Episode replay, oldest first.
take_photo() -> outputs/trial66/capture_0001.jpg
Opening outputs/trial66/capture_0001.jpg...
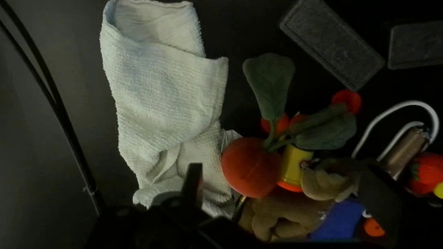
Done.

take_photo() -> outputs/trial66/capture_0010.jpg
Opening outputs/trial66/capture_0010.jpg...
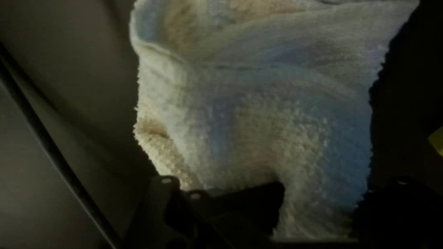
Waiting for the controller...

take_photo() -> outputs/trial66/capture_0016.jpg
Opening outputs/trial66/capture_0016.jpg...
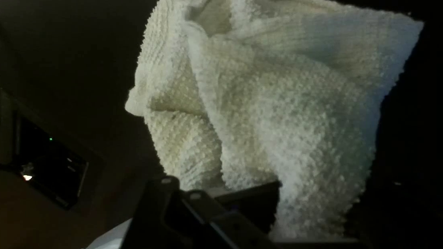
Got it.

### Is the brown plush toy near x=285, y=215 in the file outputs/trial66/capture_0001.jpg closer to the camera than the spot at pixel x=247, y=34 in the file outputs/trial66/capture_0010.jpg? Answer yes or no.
No.

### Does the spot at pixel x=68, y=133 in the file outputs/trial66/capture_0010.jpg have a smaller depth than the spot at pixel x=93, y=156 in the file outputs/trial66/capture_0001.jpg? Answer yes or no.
Yes.

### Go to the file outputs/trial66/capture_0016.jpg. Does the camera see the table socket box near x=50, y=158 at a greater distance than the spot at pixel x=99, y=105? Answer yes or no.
Yes.

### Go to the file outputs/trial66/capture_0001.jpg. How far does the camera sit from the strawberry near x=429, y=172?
38.9 centimeters.

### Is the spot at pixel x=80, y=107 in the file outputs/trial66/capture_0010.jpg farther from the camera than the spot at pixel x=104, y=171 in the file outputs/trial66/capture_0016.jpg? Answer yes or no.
No.

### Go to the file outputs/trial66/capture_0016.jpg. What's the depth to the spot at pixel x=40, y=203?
50.3 centimeters.

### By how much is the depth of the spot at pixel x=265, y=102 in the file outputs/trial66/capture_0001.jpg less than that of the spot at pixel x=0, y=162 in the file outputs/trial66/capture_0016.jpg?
12.5 centimeters.

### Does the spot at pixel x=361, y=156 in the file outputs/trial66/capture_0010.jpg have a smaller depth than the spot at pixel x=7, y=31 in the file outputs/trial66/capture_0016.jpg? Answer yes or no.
Yes.

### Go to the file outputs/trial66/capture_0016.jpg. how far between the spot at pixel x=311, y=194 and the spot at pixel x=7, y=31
33.9 centimeters.

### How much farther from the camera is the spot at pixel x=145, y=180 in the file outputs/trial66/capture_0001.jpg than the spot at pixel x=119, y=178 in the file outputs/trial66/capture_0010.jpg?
16.9 centimeters.

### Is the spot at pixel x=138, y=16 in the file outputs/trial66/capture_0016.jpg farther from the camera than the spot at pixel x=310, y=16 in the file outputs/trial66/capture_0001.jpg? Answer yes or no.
No.

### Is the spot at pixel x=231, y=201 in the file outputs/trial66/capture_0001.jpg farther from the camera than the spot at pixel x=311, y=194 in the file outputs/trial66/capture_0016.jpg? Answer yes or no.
Yes.

